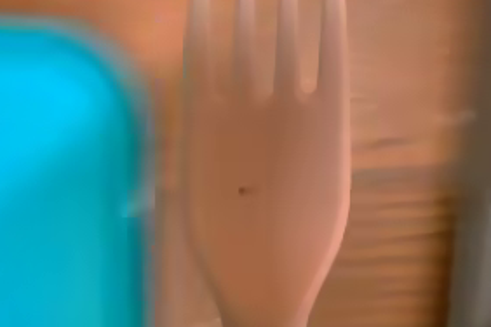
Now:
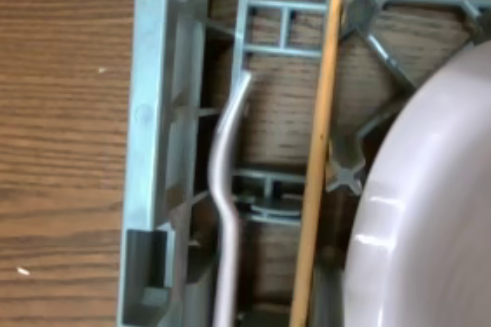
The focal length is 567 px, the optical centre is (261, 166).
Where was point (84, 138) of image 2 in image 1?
[382, 57]
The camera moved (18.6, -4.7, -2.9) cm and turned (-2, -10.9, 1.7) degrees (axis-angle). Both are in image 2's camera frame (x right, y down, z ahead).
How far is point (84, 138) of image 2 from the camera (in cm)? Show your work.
Same point in image 1: (382, 57)
Lens distortion: small
Corrected for the turn = (382, 57) rotated by (2, 10.9, -1.7) degrees = (499, 23)
Parallax in x = 499 - 84 = 415 px
Pixels from centre = 499 - 261 = 238 px
Depth = (focal length * move right - pixels from centre * move ahead) / parallax = (567 * 18.6 - 238 * (-2.9)) / 415 = (10546.2 - (-690.2)) / 415 = 11236.4 / 415 = 27.1 cm
